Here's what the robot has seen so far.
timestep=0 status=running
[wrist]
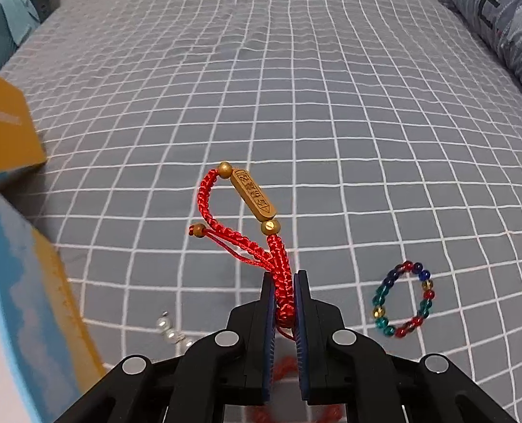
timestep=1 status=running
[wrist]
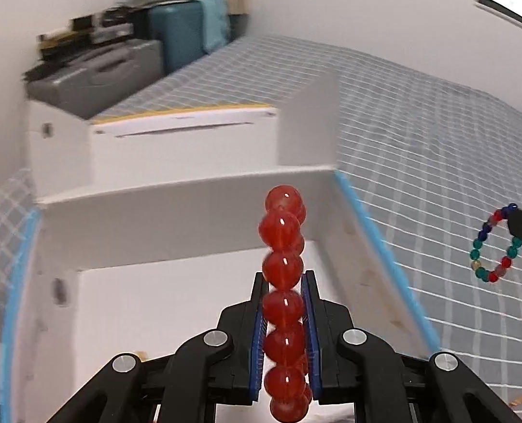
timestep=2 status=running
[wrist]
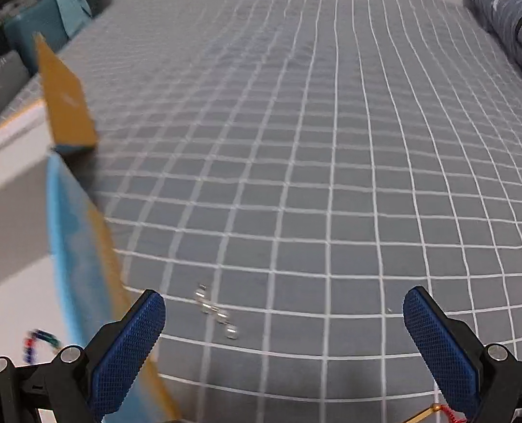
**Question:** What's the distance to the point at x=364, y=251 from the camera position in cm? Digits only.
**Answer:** 27.4

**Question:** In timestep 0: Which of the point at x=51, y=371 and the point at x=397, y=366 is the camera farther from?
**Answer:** point at x=51, y=371

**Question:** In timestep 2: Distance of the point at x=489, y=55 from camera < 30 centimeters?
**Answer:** no

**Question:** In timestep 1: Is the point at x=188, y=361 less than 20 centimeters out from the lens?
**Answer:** yes

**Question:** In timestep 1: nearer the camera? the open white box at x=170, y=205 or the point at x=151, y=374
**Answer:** point at x=151, y=374

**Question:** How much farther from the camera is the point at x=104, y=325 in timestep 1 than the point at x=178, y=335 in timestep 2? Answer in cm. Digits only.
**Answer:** 5.0

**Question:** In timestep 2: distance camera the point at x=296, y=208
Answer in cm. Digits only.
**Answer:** 31.3

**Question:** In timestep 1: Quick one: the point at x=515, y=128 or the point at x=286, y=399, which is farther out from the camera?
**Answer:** point at x=515, y=128

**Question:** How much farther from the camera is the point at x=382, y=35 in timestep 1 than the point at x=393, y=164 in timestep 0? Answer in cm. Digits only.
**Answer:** 67.5

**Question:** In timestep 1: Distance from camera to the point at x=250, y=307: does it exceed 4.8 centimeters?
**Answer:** yes

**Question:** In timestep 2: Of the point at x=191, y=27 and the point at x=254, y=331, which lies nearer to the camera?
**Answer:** point at x=254, y=331

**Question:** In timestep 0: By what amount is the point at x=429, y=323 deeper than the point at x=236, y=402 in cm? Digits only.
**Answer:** 15.0

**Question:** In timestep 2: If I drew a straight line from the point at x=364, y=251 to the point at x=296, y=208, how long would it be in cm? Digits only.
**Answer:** 8.4

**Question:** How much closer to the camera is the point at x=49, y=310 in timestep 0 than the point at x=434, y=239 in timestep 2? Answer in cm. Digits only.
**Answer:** 10.0

